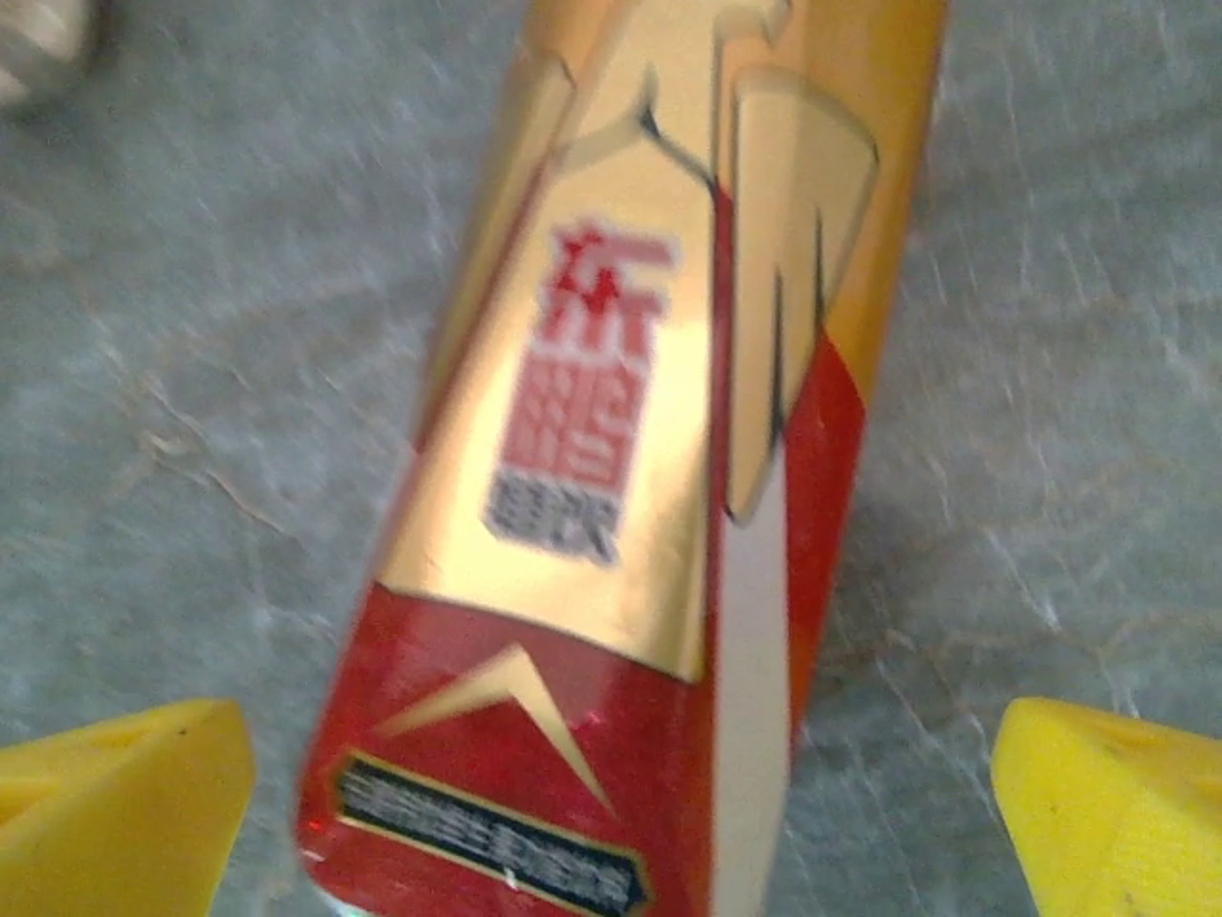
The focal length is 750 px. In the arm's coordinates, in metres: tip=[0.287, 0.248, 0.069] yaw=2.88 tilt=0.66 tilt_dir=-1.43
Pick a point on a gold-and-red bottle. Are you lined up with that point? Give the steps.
Gold-and-red bottle: at (562, 717)
Spot straight below the gripper: (621, 733)
Error right in the picture ≈ -0.002 m
Error up in the picture ≈ 0.005 m
Picture right, in the arm's axes = (cos(yaw), sin(yaw)) = (cos(2.88), sin(2.88)) = (-0.966, 0.259)
Picture up, in the arm's axes = (-sin(yaw), cos(yaw)) = (-0.259, -0.966)
Move = error right · picture right + error up · picture up = -0.002 · (-0.966, 0.259) + 0.005 · (-0.259, -0.966) = (0.001, -0.005) m
New position = tip + move = (0.287, 0.248) + (0.001, -0.005) = (0.288, 0.243) m
Length of the move = √(0.001² + (-0.005)²) = 0.005 m
Lined up (within 0.02 m)? 0.005 < 0.02, so yes
